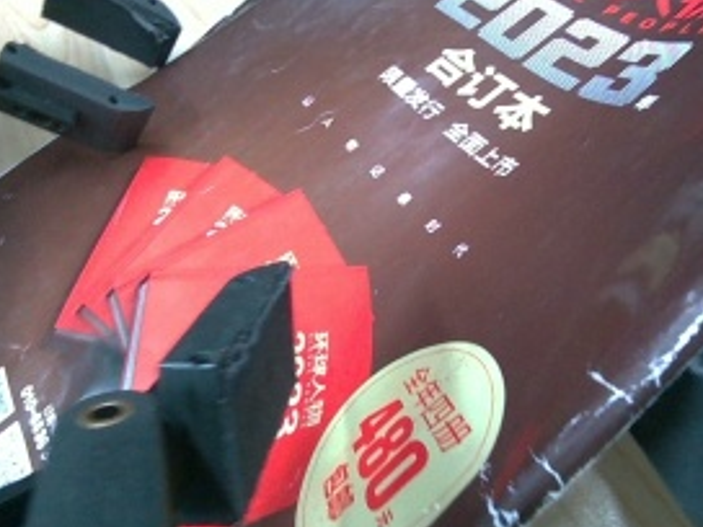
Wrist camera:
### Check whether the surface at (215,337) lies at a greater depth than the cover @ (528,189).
nope

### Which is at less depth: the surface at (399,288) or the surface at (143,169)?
the surface at (399,288)

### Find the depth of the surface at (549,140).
4.4 in

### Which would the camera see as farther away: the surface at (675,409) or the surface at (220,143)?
the surface at (220,143)

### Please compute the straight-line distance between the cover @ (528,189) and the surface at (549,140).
0.5 in

